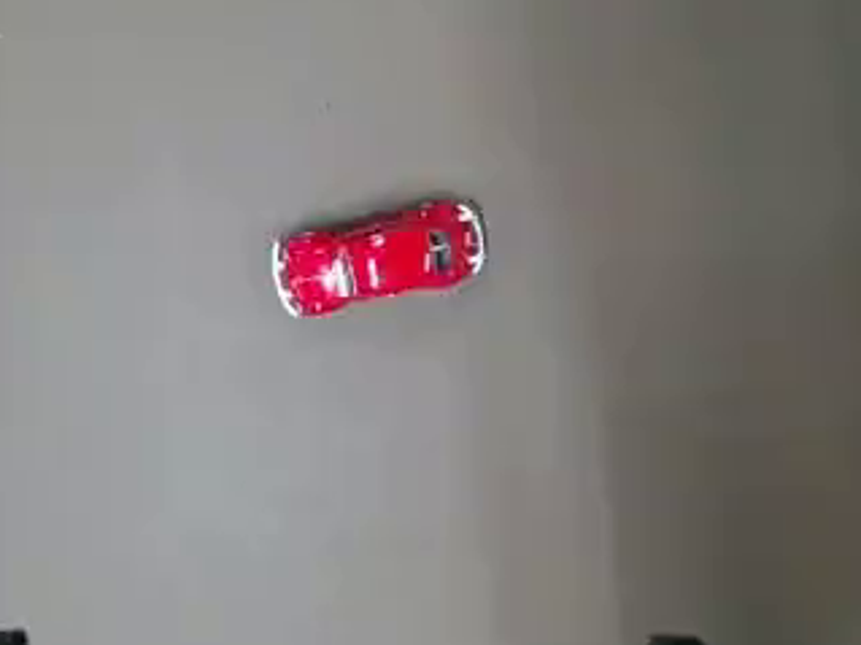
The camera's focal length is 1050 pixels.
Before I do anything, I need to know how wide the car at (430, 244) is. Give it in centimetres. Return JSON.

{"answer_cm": 4.3}

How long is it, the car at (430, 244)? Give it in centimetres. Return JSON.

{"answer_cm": 12.2}

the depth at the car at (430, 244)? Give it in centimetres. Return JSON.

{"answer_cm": 57.7}

